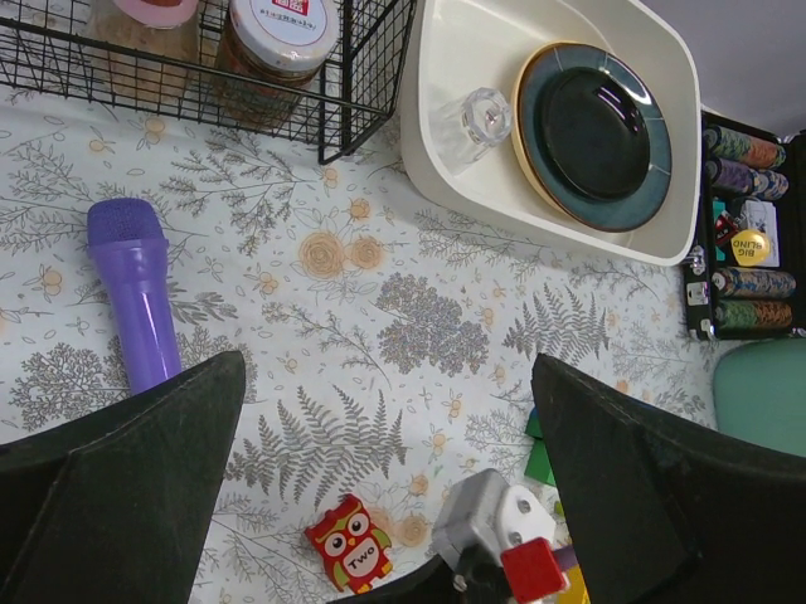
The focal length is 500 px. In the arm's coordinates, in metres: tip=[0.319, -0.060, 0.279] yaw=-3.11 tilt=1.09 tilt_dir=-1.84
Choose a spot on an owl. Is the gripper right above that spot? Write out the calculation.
Owl: at (350, 544)
Going straight down, the gripper lands at: (224, 369)
Error right in the picture ≈ 0.100 m
Error up in the picture ≈ -0.137 m
Picture right, in the arm's axes = (cos(yaw), sin(yaw)) = (cos(-3.11), sin(-3.11)) = (-1.000, -0.032)
Picture up, in the arm's axes = (-sin(yaw), cos(yaw)) = (0.032, -1.000)
Move = error right · picture right + error up · picture up = 0.100 · (-1.000, -0.032) + (-0.137) · (0.032, -1.000) = (-0.104, 0.134) m
New position = tip + move = (0.319, -0.060) + (-0.104, 0.134) = (0.215, 0.074) m
Distance to move = √((-0.104)² + 0.134²) = 0.170 m
Lined up (within 0.02 m)? 0.170 ≥ 0.02, so no
